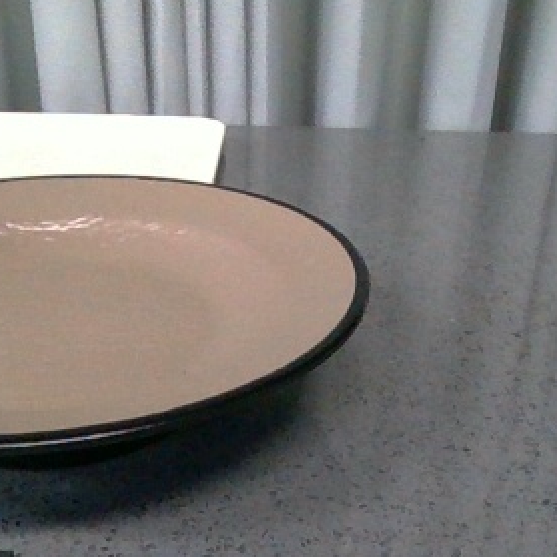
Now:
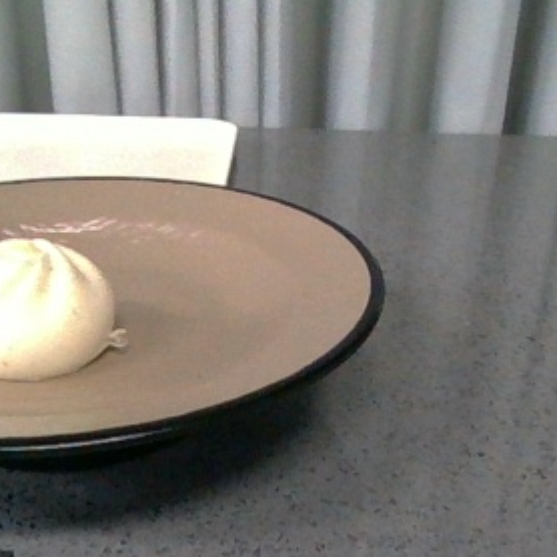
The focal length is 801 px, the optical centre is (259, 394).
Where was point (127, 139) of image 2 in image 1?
[113, 137]
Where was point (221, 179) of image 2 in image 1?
[208, 177]
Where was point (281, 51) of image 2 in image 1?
[269, 49]
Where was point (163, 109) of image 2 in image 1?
[152, 107]
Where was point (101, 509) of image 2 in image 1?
[86, 507]
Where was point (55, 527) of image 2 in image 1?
[40, 525]
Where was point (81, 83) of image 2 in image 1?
[69, 81]
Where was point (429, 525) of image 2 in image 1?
[414, 520]
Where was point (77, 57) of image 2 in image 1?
[64, 56]
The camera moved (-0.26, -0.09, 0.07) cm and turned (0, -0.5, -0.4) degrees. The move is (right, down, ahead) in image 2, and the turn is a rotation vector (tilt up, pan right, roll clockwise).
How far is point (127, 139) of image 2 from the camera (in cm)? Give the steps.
In image 1: (113, 137)
Lens distortion: small
Corrected for the turn = (113, 137) rotated by (0, 0.5, 0.4) degrees = (122, 136)
Parallax in x = 122 − 127 = -5 px, too small to triangulate
Depth ≈ 62.9 cm
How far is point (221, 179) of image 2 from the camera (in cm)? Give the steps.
In image 1: (208, 177)
Lens distortion: small
Corrected for the turn = (208, 177) rotated by (0, 0.5, 0.4) degrees = (217, 177)
Parallax in x = 217 − 221 = -4 px, too small to triangulate
Depth ≈ 53.8 cm
